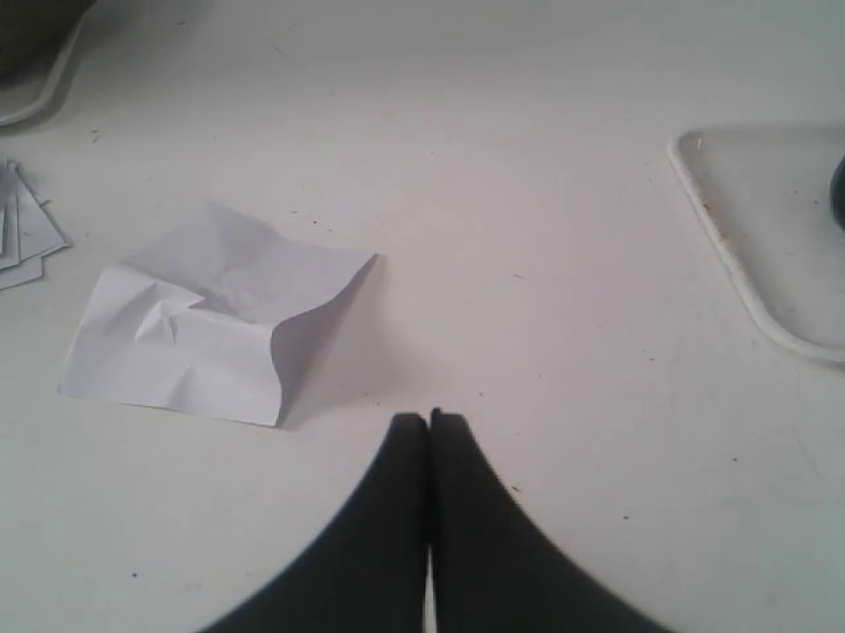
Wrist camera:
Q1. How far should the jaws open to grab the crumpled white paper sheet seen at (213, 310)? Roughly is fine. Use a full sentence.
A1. Edge to edge, the crumpled white paper sheet seen at (213, 310) spans 0.11 meters.

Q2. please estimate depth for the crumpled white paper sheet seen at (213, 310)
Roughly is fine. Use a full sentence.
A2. Seen from the camera, the crumpled white paper sheet seen at (213, 310) lies at a depth of 0.29 meters.

